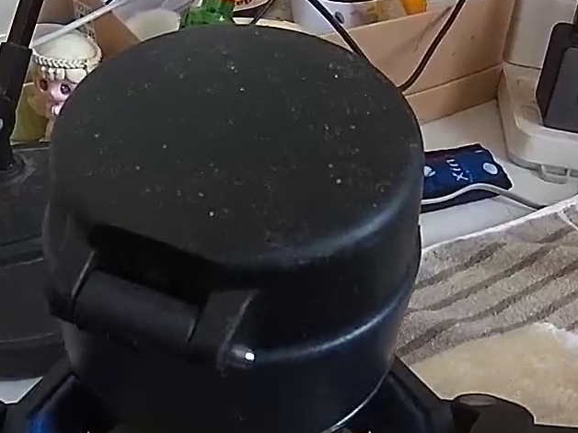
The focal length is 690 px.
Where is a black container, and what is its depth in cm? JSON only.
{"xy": [232, 213], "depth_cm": 8.5}
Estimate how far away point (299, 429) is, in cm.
10.0
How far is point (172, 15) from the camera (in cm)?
39.3
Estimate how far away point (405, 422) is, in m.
0.110
